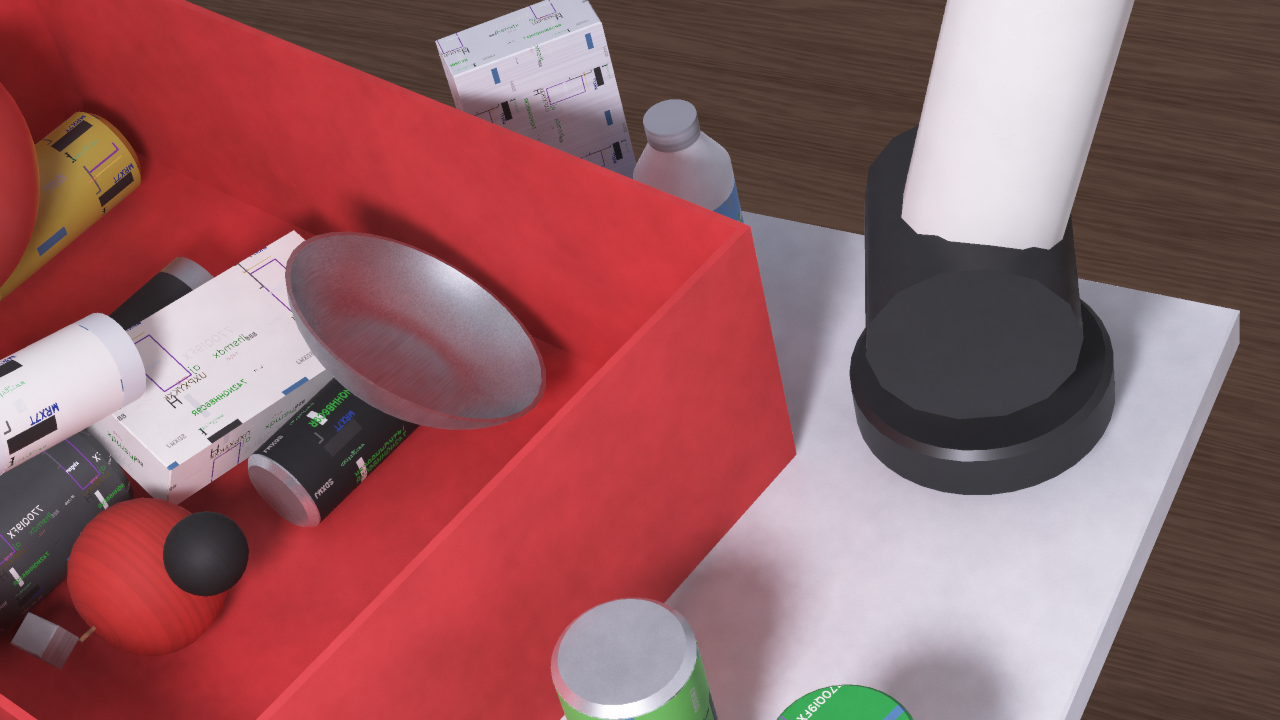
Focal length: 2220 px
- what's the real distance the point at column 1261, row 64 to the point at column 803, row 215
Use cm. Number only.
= 59
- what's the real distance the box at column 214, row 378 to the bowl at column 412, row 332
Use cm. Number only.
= 11
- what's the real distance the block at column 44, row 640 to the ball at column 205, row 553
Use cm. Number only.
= 10
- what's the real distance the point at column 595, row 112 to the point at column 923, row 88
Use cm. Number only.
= 157
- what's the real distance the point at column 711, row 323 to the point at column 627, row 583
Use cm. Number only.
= 14
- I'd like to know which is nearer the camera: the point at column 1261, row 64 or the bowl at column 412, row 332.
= bowl at column 412, row 332
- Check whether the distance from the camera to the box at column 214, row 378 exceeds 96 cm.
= Yep
